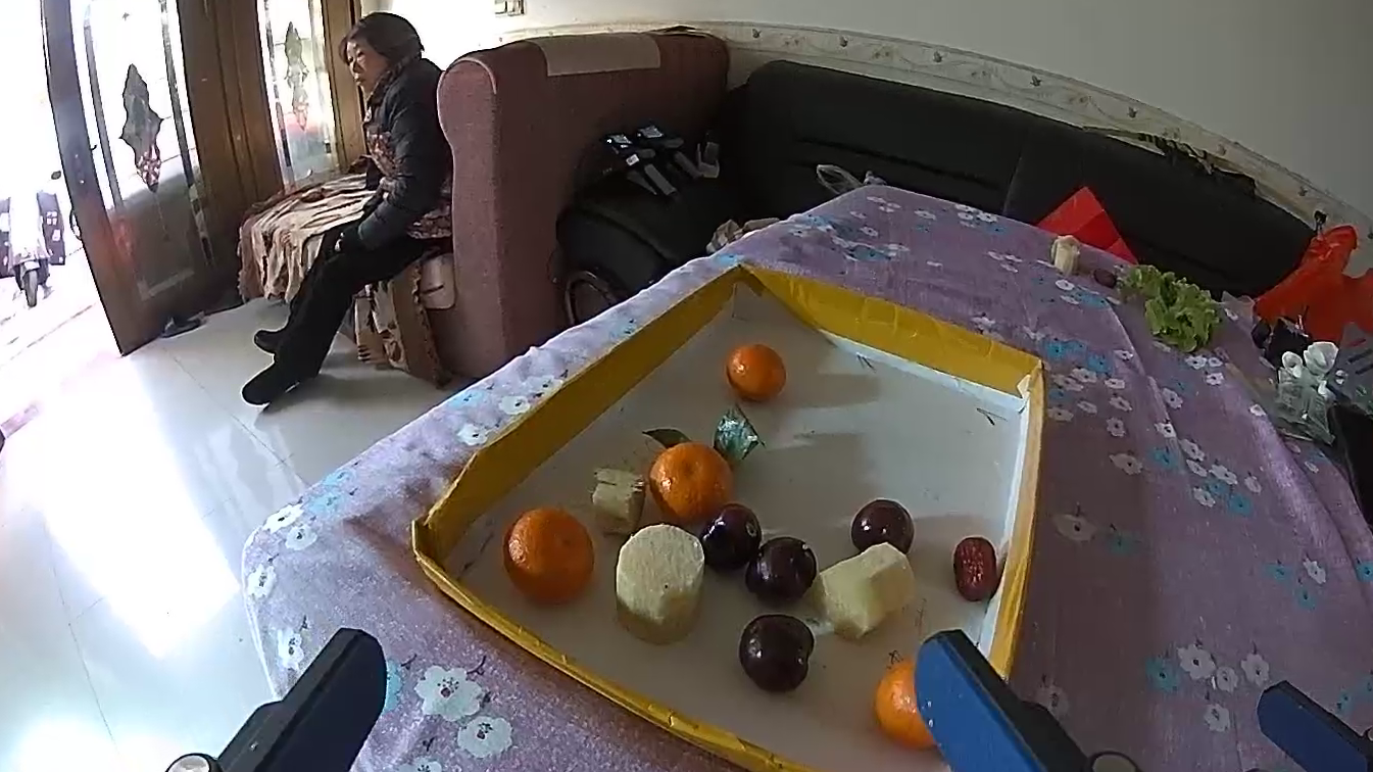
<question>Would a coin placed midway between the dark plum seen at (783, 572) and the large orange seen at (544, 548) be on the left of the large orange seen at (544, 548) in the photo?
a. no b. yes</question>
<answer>a. no</answer>
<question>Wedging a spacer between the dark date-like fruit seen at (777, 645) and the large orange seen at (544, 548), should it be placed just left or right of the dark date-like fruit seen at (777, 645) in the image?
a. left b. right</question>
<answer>a. left</answer>
